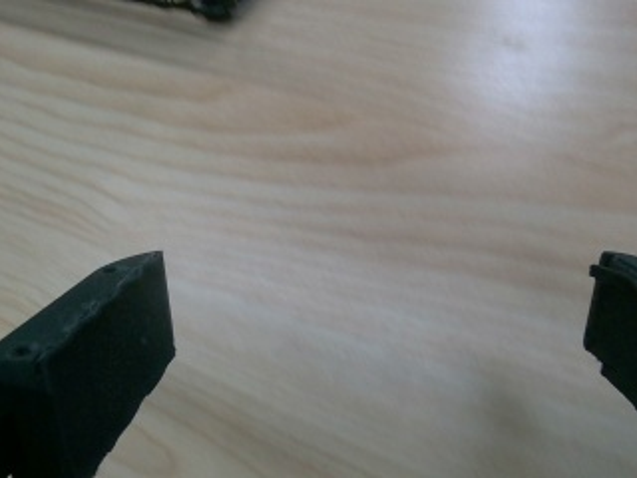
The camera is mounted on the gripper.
Question: Could you tell me how far apart the surface at (102,74) and the surface at (243,249) really are? Use cm.
Answer: 11.5 centimeters or so.

Question: what depth is the surface at (243,249) at
Use cm.
Answer: 14.4 centimeters from the camera.

Question: Which is further into the scene, the surface at (383,26) or the surface at (415,397)?
Answer: My answer is the surface at (383,26).

Question: Work out how far the surface at (80,136) is from the camera's viewpoint. Use cm.
Answer: Roughly 17.7 centimeters.

Question: Depth estimate for the surface at (502,261), please. Use cm.
Answer: The surface at (502,261) sits about 13.4 centimeters away.

Question: Depth estimate for the surface at (6,168), please. Use cm.
Answer: I'd estimate 17.2 centimeters.

